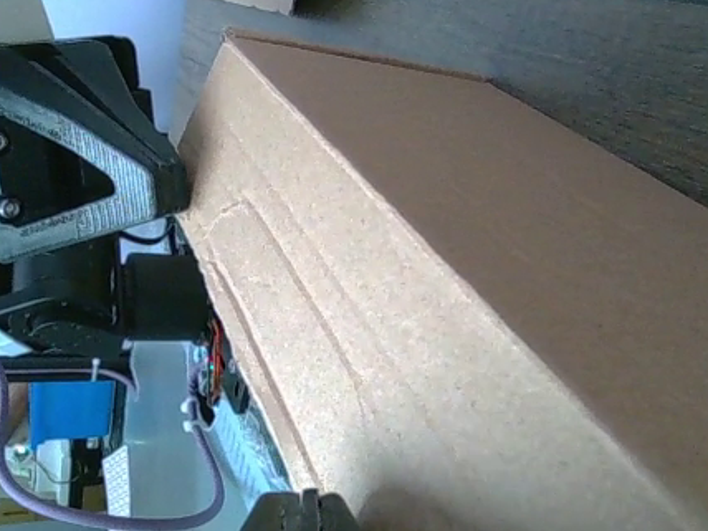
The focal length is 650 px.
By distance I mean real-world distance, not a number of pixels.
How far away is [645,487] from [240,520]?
38.7 cm

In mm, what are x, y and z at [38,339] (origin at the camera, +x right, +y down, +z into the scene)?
(-201, 47, 392)

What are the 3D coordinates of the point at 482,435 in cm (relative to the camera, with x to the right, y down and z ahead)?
(1.5, 2.0, 7.8)

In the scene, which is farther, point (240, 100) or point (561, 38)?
point (561, 38)

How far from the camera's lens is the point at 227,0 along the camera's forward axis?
0.471 meters

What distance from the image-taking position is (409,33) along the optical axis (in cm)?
26.6

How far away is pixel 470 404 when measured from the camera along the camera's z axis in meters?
0.080

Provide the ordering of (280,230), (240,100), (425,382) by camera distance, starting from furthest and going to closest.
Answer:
(240,100)
(280,230)
(425,382)

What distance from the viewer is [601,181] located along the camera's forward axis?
0.483 feet

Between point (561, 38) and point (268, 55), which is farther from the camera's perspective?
point (561, 38)

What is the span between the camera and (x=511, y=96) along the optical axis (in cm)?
21.1

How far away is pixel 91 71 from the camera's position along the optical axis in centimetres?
19.4

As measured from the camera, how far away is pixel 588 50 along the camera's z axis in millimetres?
186

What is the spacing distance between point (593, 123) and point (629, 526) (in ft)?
0.460

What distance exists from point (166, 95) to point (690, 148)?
2.013ft

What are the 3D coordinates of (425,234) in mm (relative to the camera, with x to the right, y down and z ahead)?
(10, -4, 95)

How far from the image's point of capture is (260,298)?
0.427ft

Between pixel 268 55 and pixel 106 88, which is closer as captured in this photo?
pixel 268 55

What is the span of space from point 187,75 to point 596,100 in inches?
19.20

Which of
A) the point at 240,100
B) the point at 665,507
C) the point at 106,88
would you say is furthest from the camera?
the point at 106,88

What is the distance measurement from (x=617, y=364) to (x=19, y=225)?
18.2cm

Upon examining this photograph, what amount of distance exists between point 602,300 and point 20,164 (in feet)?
0.571

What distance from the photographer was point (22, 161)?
19.2 cm
